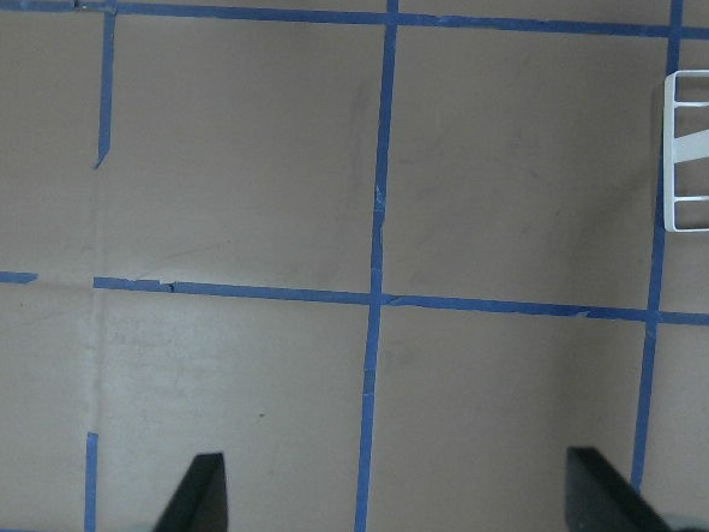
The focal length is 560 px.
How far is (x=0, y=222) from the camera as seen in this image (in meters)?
0.494

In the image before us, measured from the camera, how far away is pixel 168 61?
48.0cm

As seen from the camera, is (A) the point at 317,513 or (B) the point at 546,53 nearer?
(B) the point at 546,53

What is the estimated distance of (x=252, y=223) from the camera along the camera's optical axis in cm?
48.7

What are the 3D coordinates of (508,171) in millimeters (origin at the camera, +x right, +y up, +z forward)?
(131, 81, 478)

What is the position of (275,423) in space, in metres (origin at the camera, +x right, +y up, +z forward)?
(-0.071, -0.140, 0.498)

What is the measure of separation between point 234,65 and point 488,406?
370mm

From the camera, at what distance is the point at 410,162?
1.574ft

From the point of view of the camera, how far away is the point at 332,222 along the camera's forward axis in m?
0.485

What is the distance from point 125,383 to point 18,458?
0.407 ft

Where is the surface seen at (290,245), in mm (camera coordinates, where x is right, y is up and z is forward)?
(-56, 18, 488)

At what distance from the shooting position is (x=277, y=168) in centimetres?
48.4

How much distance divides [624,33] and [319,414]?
16.45 inches

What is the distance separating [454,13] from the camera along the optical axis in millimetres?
470

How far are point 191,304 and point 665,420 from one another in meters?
0.427

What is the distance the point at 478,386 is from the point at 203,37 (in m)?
0.385

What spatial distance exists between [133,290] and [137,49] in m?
0.209

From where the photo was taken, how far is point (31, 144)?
19.22 inches

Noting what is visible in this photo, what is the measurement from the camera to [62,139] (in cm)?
48.7
